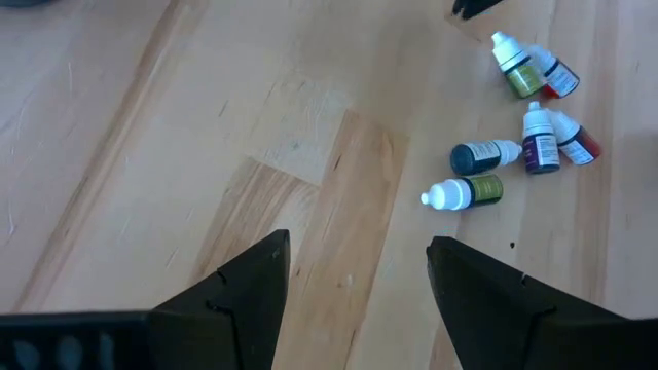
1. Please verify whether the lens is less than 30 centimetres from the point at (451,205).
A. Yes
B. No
A.
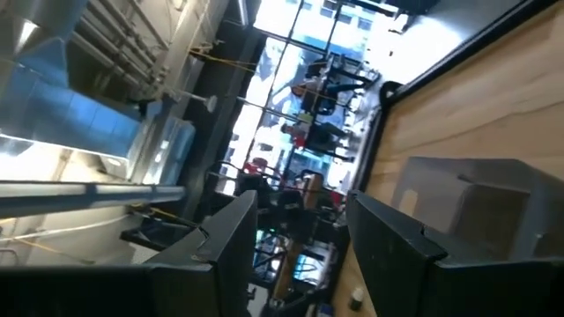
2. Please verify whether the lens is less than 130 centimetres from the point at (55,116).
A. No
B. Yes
A.
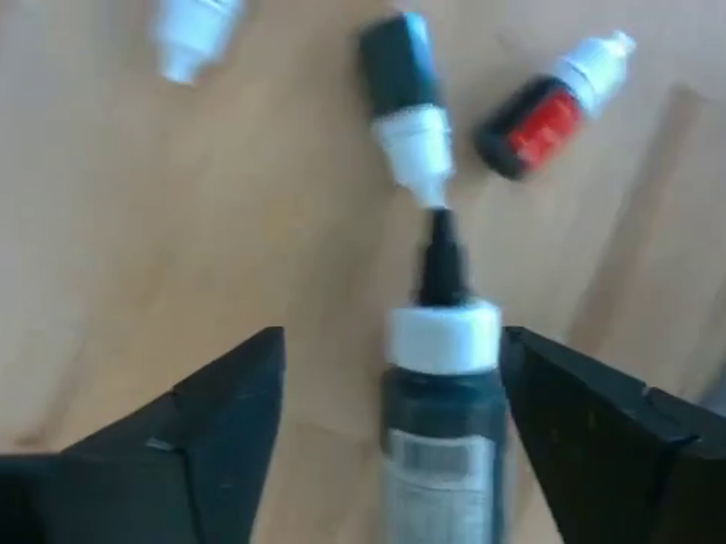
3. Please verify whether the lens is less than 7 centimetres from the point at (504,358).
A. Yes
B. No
B.
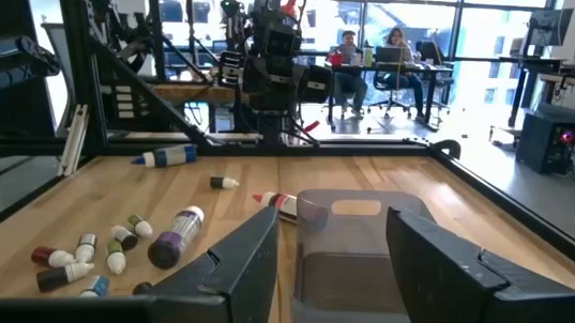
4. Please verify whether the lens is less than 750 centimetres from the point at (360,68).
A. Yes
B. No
A.
